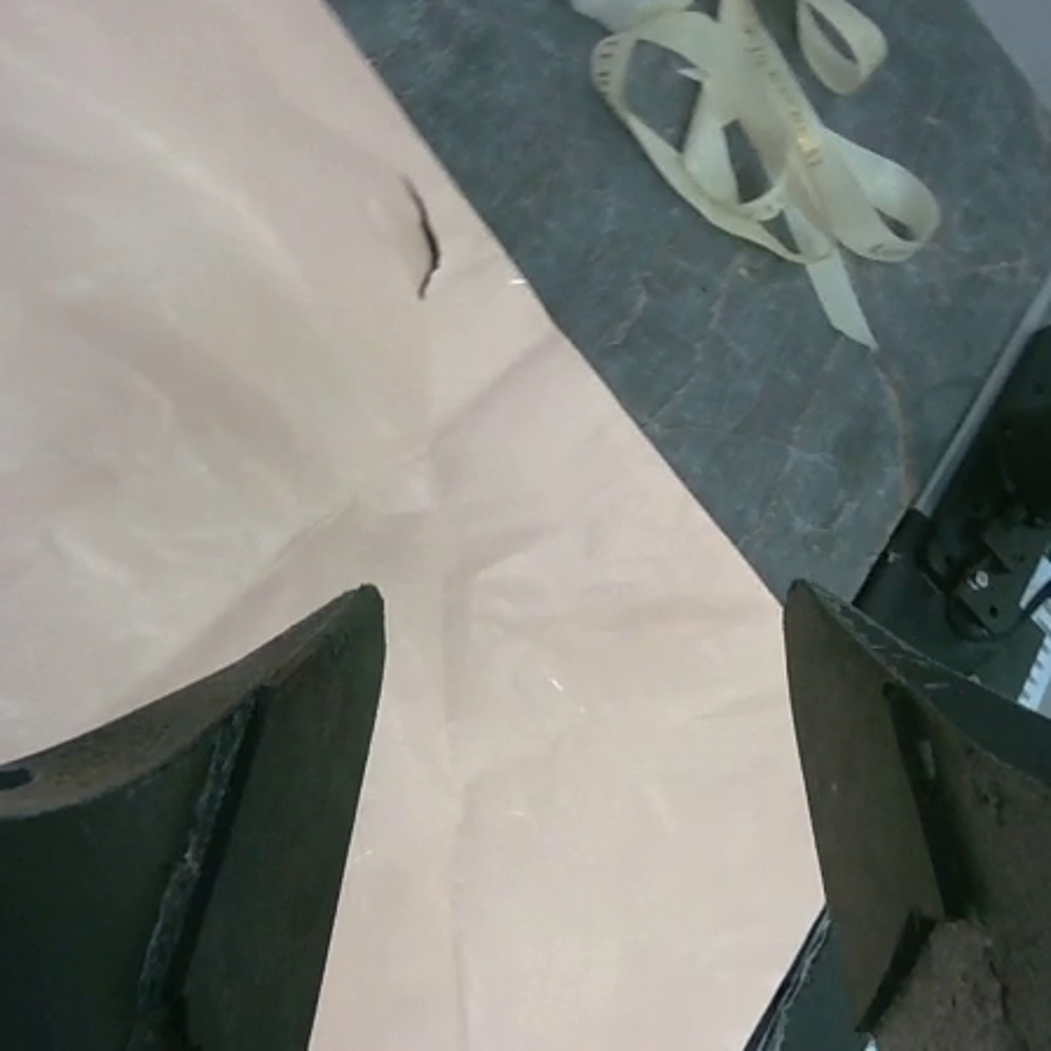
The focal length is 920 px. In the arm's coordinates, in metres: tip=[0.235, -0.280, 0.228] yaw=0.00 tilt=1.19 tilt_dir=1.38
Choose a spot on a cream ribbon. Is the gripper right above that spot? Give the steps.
Cream ribbon: pixel (843, 195)
Spot straight below the gripper: (335, 682)
Gap right in the picture: about 0.244 m
Gap up in the picture: about 0.261 m
Picture right, in the arm's axes = (cos(yaw), sin(yaw)) = (cos(0.00), sin(0.00)) = (1.000, 0.000)
Picture up, in the arm's axes = (-sin(yaw), cos(yaw)) = (0.000, 1.000)
Move = gap right * picture right + gap up * picture up = 0.244 * (1.000, 0.000) + 0.261 * (0.000, 1.000) = (0.244, 0.261) m
Target = tip + move = (0.235, -0.280) + (0.244, 0.261) = (0.479, -0.019) m
Distance to move = sqrt(0.244^2 + 0.261^2) = 0.357 m
Lined up (within 0.02 m)? 0.357 >= 0.02, so no
